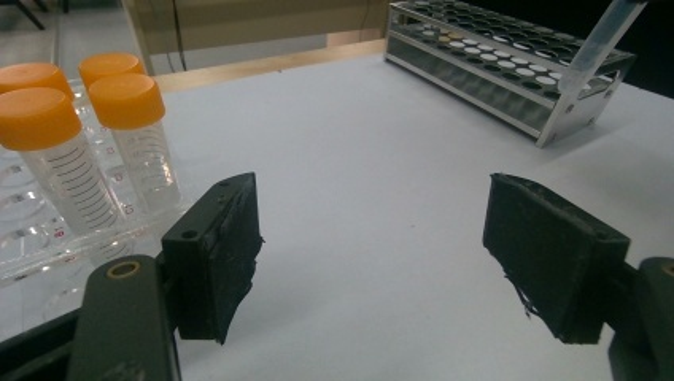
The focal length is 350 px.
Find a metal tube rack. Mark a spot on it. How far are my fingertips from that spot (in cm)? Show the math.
Where the fingertips would meet: at (367, 196), depth ~ 11.2 cm
Metal tube rack: at (469, 35), depth ~ 35.4 cm
Ahead = object depth - fingertip depth = 35.4 - 11.2 = 24.2 cm
Right of the fingertips ~ 12.8 cm
Down from the fingertips ~ -16.2 cm
Total distance = sqrt(ahead**2 + right**2 + down**2) = sqrt(24.2**2 + 12.8**2 + (-16.2)**2) = 31.8 cm
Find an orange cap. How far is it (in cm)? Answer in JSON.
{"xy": [40, 123], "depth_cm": 9.9}
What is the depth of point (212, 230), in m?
0.07
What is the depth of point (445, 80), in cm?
40.0
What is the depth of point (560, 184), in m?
0.28
